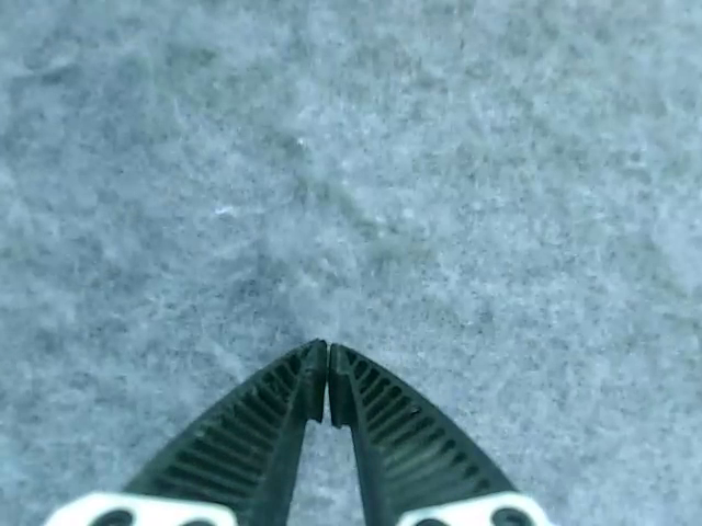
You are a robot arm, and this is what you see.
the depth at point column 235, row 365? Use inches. Around 5.2 inches.
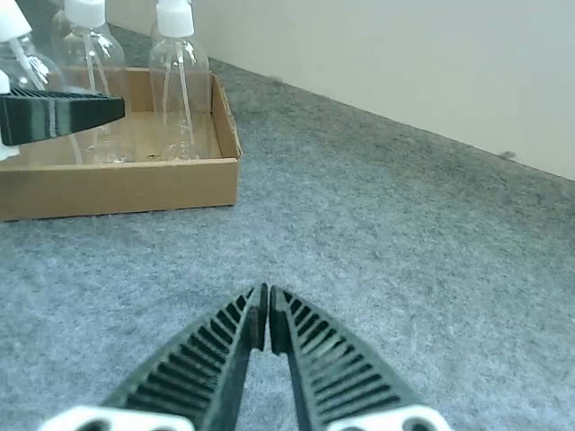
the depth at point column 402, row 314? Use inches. Around 9.8 inches.
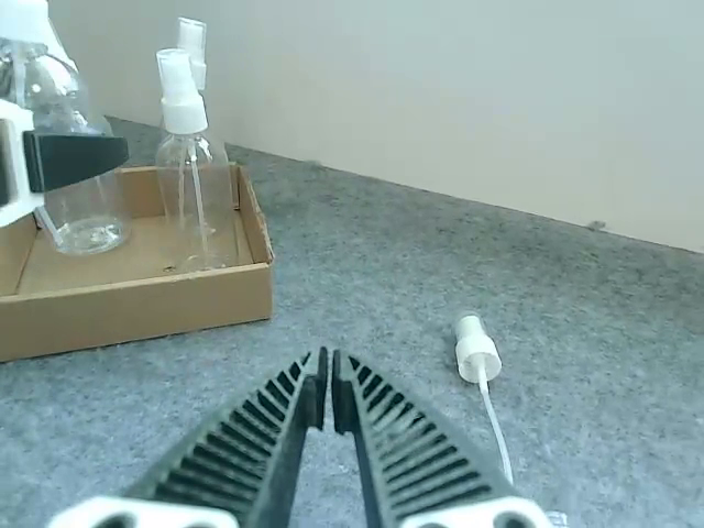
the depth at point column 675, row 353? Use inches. Around 11.9 inches.
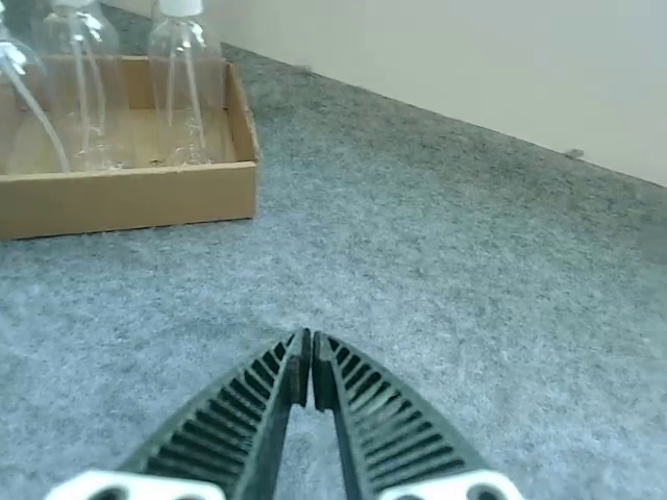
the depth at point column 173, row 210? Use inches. Around 10.8 inches.
